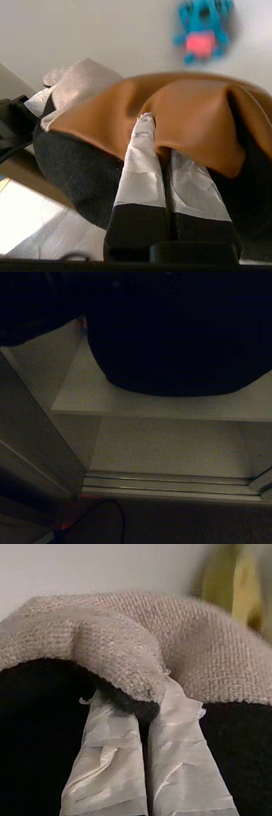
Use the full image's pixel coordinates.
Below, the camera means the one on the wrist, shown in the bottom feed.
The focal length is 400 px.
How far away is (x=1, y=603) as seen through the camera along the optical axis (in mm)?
592

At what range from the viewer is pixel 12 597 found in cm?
60.0

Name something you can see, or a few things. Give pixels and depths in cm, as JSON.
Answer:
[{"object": "yellow-green avocado plush", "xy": [233, 583], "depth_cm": 66.7}]

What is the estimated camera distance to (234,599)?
0.670m

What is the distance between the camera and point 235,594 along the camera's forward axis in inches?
26.43
